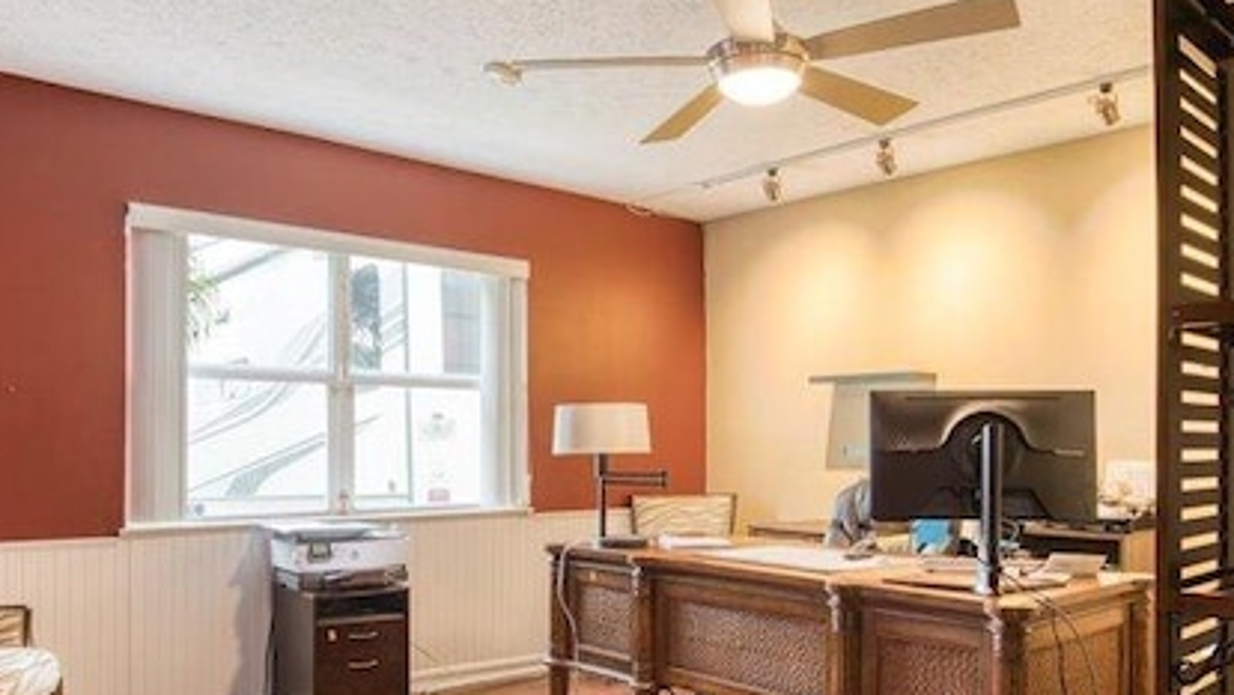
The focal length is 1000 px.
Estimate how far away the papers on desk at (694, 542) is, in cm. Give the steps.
Opposite edges: (657, 541), (732, 542)
Real span ≈ 28.5 cm
Span in the image = √((732 - 657)² + (542 - 541)²) = 75 px
Distance = focal length × real span / span in the image = 1000 × 28.5 / 75 = 380.0 cm
